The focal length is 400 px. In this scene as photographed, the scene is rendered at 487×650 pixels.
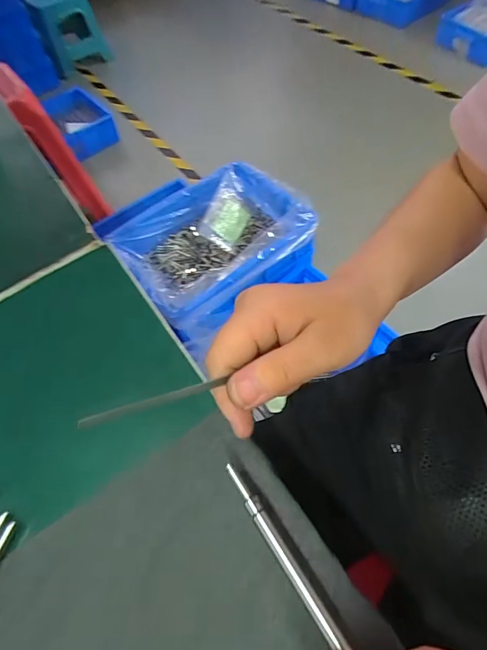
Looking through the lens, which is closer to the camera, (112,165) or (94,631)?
(94,631)

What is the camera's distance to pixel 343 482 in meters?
0.393

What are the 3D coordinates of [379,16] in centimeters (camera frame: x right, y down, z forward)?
(60.3, -137.0, 178.2)

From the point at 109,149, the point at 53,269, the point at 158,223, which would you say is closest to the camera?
the point at 53,269

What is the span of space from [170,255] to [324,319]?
2.702ft

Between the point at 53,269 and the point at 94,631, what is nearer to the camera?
the point at 94,631

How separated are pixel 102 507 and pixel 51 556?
0.032m

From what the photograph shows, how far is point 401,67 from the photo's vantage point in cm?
166.7

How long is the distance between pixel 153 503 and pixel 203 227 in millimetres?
779

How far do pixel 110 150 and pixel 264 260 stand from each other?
37.21 inches

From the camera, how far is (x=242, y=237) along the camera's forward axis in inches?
38.19

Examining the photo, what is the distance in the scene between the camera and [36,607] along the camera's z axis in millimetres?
199

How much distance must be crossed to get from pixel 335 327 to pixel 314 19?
88.72 inches

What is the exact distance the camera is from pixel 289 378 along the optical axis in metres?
0.192

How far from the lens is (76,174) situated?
47.07 inches

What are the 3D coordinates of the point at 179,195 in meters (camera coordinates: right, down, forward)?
(-0.151, -0.306, 0.957)

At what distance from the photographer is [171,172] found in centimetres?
149.3

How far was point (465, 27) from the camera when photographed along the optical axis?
4.947ft

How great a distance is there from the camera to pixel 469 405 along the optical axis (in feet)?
1.028

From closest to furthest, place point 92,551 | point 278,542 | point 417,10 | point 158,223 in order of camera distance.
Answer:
point 278,542 → point 92,551 → point 158,223 → point 417,10

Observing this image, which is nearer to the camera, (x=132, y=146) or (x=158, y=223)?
(x=158, y=223)

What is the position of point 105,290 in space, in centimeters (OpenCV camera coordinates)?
(-10.0, -2.5, 29.1)

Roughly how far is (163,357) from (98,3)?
2137mm
